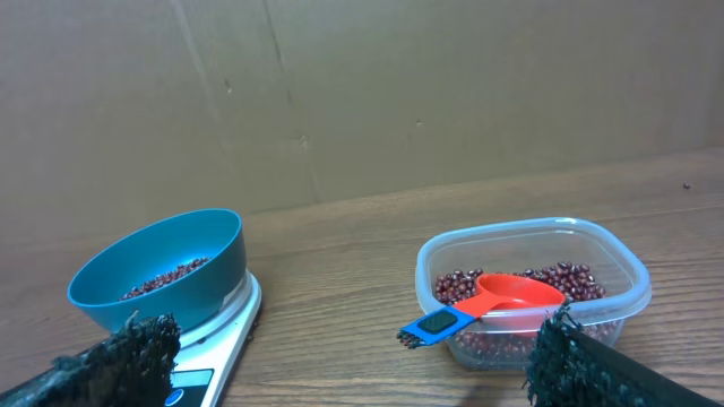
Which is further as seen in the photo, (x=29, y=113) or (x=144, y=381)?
(x=29, y=113)

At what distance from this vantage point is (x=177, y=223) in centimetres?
44.2

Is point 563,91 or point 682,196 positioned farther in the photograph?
point 563,91

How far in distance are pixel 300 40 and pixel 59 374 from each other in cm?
55.9

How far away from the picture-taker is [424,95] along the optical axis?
562mm

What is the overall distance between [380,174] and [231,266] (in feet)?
1.098

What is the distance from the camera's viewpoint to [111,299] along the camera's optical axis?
37.9 centimetres

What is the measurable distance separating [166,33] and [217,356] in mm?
497

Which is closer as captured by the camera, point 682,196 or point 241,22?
point 682,196

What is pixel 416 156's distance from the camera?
60.5 centimetres

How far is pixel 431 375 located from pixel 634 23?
20.80 inches

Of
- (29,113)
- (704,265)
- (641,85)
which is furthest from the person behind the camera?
(29,113)

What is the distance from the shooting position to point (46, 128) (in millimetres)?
665

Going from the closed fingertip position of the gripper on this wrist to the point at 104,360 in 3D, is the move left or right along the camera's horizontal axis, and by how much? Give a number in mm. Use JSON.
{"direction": "left", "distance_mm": 48}

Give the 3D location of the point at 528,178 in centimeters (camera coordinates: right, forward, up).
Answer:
(26.9, 57.9, 3.8)

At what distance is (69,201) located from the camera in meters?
0.729

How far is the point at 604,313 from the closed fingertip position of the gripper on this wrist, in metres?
0.209

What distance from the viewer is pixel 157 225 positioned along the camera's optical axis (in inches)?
17.16

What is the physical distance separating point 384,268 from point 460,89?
299 millimetres

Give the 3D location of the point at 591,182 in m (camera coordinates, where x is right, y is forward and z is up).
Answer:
(0.333, 0.522, 0.028)

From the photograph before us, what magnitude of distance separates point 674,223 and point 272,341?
454 mm

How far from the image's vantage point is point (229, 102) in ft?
1.978

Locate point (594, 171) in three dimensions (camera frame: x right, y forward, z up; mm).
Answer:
(357, 552, 47)

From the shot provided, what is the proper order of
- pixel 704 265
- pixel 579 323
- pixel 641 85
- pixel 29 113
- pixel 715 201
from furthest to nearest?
pixel 29 113 > pixel 641 85 > pixel 715 201 > pixel 704 265 > pixel 579 323

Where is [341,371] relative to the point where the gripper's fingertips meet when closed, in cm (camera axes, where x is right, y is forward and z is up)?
(-1.5, 22.3, -11.2)

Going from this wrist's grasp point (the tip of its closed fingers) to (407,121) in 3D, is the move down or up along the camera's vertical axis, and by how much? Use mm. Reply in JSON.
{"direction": "up", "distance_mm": 162}

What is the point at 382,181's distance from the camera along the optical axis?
631 millimetres
